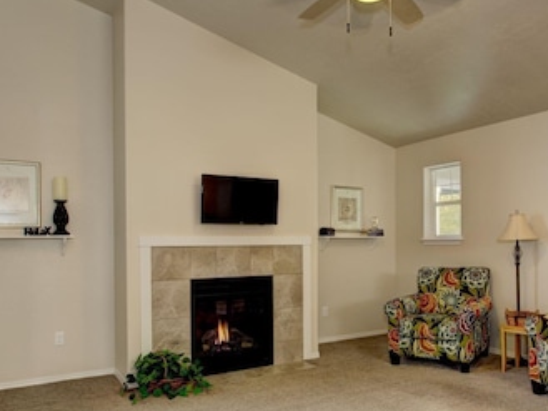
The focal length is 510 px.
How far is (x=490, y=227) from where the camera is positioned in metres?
5.27

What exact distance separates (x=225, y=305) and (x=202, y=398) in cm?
103

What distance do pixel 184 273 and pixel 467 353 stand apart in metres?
2.68

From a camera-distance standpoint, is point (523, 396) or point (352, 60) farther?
point (352, 60)

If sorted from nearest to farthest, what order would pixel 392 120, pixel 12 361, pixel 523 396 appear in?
pixel 523 396 → pixel 12 361 → pixel 392 120

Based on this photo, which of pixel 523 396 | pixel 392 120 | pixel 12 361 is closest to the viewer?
pixel 523 396

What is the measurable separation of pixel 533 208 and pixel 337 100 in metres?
2.40

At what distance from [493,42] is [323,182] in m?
2.76

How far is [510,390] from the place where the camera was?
378 centimetres

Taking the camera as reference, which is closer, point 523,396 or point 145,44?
point 523,396

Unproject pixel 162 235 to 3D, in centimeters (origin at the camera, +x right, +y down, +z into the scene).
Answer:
(-95, 28, 461)

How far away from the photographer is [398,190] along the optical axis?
6620mm

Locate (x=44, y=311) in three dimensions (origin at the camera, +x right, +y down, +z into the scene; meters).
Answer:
(-1.98, 0.95, 4.71)

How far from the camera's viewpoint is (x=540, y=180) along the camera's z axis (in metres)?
4.73

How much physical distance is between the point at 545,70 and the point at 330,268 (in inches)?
127

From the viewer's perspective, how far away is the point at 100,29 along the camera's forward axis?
5078 mm

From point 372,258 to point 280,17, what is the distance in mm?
3299

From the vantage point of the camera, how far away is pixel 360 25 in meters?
4.10

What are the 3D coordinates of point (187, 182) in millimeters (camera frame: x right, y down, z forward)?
(-750, -195, 4742)

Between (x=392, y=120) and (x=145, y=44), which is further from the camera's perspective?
(x=392, y=120)

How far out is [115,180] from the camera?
488 cm

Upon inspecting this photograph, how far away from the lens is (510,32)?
12.0ft

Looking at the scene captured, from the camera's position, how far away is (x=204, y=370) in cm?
464
